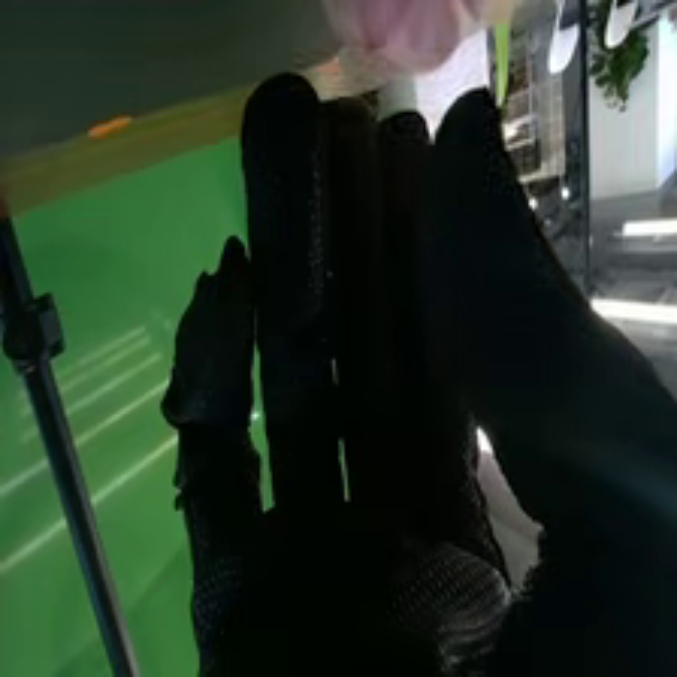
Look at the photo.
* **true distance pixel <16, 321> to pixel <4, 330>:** 0.010 m
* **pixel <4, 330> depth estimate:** 0.281 m
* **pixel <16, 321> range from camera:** 0.282 m
